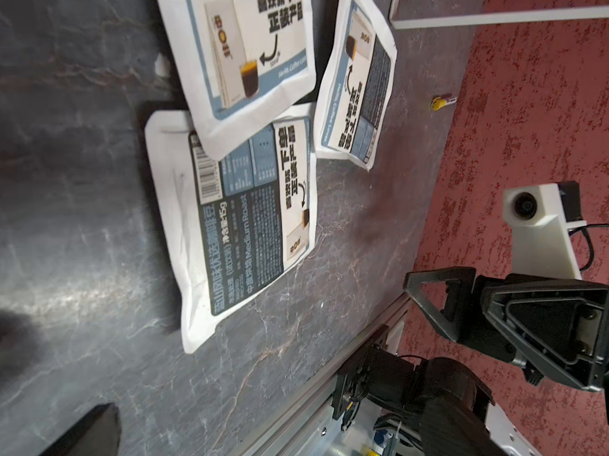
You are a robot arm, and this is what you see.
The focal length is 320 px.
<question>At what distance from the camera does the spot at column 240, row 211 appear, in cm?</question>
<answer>Estimated at 14.7 centimeters.</answer>
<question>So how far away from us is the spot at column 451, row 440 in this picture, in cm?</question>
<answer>Roughly 8.4 centimeters.</answer>
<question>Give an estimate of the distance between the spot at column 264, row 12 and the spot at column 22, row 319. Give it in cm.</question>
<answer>Straight line: 13.7 centimeters.</answer>
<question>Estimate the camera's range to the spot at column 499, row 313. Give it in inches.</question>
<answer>The spot at column 499, row 313 sits about 8.6 inches away.</answer>
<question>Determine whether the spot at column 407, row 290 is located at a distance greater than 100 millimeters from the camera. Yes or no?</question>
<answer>Yes.</answer>
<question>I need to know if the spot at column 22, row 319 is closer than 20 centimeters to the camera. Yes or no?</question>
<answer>Yes.</answer>
